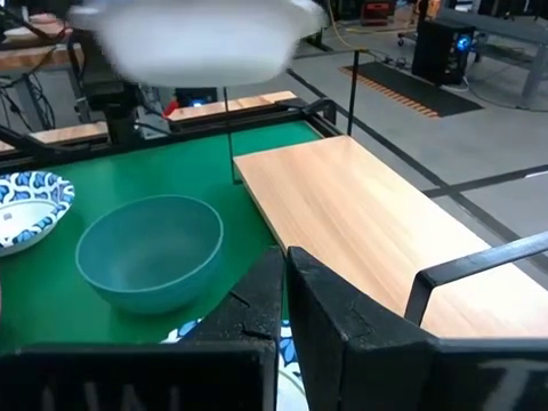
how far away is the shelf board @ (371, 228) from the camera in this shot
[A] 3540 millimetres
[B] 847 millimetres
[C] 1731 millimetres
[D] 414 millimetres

[D]

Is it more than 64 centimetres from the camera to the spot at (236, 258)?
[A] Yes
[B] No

[B]

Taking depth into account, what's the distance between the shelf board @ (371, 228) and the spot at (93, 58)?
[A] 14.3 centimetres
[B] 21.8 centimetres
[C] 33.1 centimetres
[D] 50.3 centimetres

[D]

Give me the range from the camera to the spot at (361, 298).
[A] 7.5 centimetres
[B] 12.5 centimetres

[A]

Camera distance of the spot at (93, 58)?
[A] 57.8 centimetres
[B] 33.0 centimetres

[A]

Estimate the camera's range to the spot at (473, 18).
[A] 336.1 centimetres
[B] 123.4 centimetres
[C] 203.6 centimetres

[A]

